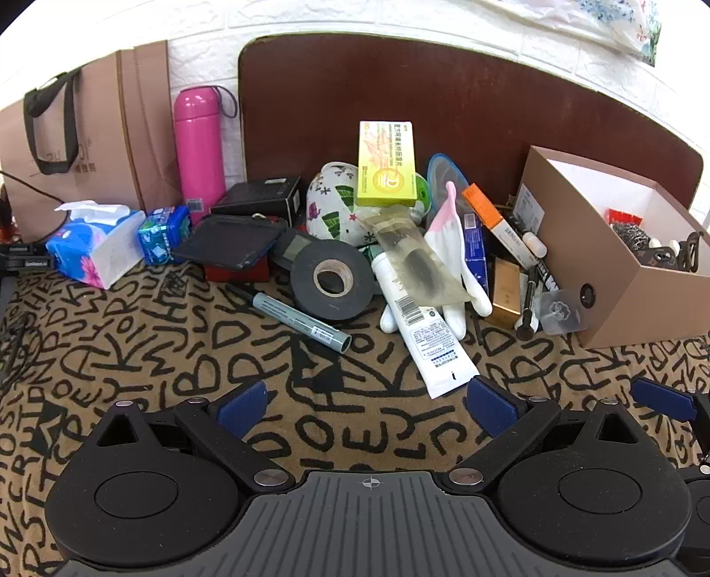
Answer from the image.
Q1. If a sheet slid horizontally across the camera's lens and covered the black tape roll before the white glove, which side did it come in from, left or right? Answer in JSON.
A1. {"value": "left"}

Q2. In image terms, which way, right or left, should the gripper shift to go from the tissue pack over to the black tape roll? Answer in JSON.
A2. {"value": "right"}

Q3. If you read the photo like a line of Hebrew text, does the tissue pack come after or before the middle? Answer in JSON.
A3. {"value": "after"}

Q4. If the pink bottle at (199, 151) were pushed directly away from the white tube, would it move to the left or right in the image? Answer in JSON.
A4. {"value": "left"}

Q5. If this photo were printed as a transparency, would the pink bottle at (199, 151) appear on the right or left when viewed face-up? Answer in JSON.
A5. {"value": "left"}

